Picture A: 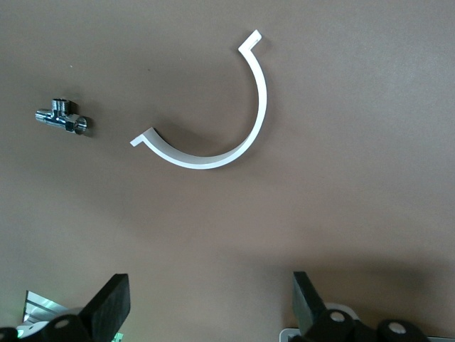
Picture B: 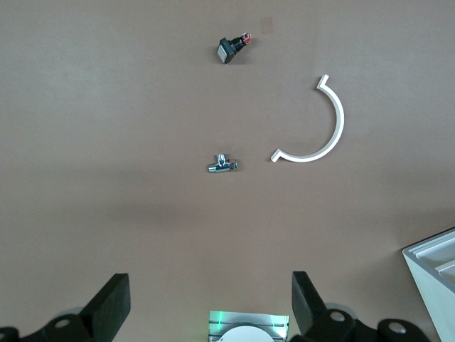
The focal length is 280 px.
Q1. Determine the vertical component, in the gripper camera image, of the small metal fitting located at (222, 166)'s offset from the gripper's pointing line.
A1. Up by 4.2 cm.

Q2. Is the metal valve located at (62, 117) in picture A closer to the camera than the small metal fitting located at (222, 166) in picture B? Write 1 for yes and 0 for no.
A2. 1

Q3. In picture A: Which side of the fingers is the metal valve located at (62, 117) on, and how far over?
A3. Left by 20.0 cm.

